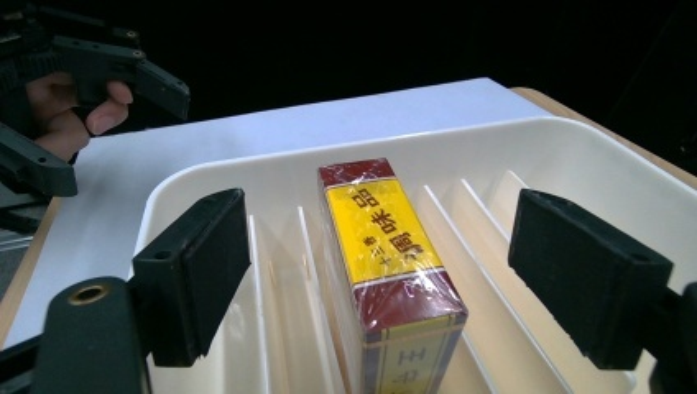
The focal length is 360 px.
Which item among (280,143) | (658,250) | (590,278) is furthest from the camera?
(280,143)

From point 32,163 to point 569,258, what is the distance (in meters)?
0.20

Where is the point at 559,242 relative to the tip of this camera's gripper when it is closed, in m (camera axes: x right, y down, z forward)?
(0.041, 0.007, -0.029)

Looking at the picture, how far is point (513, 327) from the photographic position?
0.14 meters

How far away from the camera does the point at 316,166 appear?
7.01 inches

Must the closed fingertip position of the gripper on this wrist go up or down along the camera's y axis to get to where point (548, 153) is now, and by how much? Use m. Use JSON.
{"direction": "up", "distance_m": 0.028}

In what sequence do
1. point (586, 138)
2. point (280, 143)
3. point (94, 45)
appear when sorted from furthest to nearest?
point (280, 143) > point (94, 45) > point (586, 138)

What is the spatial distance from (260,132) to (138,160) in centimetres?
11.7

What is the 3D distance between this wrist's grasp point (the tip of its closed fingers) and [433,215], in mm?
85

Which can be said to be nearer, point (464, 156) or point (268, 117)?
point (464, 156)

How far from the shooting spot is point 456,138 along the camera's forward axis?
0.617 ft

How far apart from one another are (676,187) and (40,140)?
0.35 metres

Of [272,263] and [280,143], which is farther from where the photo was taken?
[280,143]

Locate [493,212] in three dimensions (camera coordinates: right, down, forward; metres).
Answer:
(0.090, 0.009, 0.212)

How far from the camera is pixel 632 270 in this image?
0.06m

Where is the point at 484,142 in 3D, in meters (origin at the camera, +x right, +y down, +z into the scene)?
(0.076, -0.030, 0.193)

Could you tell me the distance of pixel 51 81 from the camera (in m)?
0.22

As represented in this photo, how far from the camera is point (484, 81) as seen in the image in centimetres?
44.3

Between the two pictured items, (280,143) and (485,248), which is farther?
(280,143)

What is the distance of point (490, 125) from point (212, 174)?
14.5 centimetres

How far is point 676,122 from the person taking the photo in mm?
1145

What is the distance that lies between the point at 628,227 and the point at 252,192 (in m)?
0.18

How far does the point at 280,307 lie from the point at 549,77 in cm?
111.7

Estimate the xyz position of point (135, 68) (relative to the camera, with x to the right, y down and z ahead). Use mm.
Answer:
(-130, -81, 219)

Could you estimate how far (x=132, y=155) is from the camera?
0.34m

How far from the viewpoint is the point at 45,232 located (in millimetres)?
264

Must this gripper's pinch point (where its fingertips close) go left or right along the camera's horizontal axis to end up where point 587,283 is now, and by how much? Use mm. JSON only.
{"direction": "right", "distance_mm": 42}
